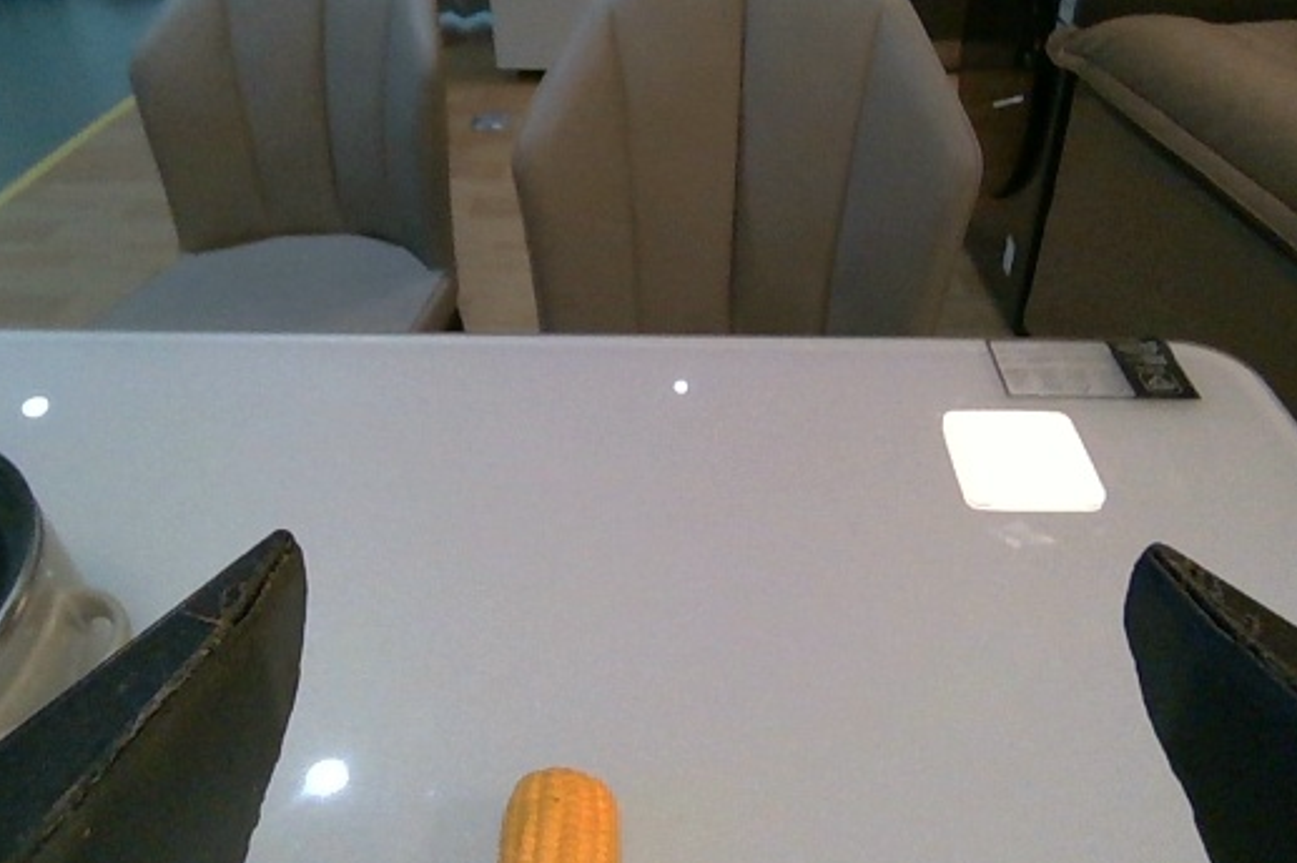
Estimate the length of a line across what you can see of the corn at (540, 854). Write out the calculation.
True size: about 4.7 cm
Endpoints: (497, 854), (620, 854)
Size in pixels = 620 - 497 = 123 px
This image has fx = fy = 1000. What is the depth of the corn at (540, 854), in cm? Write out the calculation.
Distance = focal length * true size / size in pixels = 1000 * 4.7 / 123 = 38.2 cm
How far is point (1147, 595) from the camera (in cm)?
9.7
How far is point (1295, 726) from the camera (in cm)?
7.7
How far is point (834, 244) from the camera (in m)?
1.034
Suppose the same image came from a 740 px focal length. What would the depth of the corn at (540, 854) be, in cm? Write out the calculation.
Distance = focal length * true size / size in pixels = 740 * 4.7 / 123 = 28.3 cm
